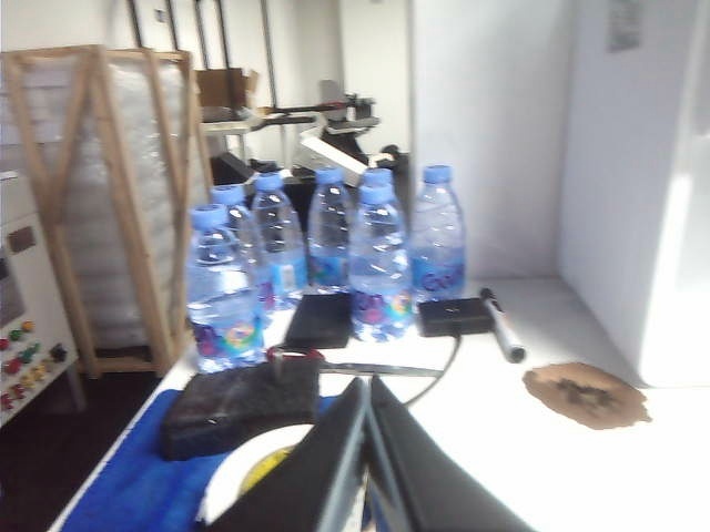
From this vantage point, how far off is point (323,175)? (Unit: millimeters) The depth at point (323,175) is 604 millimeters.
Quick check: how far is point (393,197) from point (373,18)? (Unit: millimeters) Point (393,197) and point (373,18) are 4178 millimeters apart.
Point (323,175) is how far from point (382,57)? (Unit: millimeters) Measured point to point, point (382,57) and point (323,175) are 4053 millimeters apart.
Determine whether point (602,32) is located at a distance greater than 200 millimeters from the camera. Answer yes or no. yes
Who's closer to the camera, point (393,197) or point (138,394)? Point (393,197) and point (138,394) differ in depth, and the closer of them is point (393,197).
